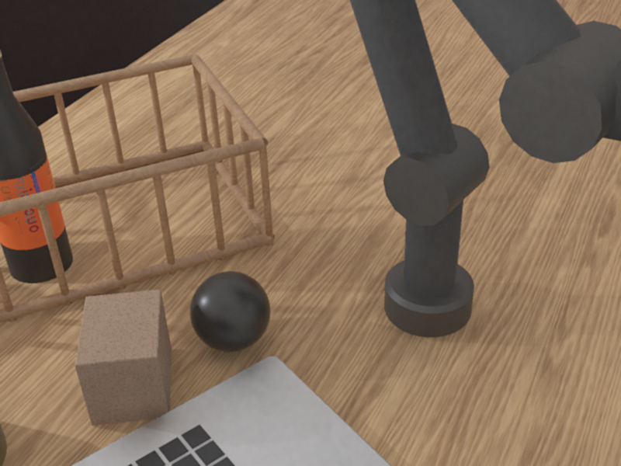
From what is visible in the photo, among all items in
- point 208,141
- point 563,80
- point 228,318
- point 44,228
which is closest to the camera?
point 563,80

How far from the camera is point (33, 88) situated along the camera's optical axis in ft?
2.771

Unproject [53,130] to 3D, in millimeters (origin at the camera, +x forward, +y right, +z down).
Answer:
(1017, -311, -124)

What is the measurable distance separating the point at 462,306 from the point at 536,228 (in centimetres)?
17.7

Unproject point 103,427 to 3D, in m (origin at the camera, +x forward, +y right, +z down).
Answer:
(0.643, -0.159, 0.149)

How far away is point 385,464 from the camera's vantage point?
593 mm

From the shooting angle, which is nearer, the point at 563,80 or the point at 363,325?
the point at 563,80

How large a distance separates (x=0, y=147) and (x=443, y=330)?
1.314 feet

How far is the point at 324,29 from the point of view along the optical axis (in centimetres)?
123.3

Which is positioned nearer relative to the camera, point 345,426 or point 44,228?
point 345,426

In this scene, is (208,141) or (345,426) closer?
(345,426)

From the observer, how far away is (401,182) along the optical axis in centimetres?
63.7

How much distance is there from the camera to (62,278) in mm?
740

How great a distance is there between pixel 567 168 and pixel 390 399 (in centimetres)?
39.1

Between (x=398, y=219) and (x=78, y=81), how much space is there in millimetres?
355

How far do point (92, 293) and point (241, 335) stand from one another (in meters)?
0.171

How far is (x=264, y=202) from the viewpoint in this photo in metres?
0.789

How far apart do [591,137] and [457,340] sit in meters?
0.308

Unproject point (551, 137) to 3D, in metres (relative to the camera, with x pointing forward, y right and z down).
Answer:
(0.449, 0.129, -0.051)

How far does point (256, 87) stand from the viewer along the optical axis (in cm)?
109.2

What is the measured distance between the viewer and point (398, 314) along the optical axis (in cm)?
70.6

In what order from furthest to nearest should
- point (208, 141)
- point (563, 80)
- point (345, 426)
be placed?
point (208, 141) > point (345, 426) > point (563, 80)

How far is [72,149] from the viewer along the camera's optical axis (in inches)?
35.28
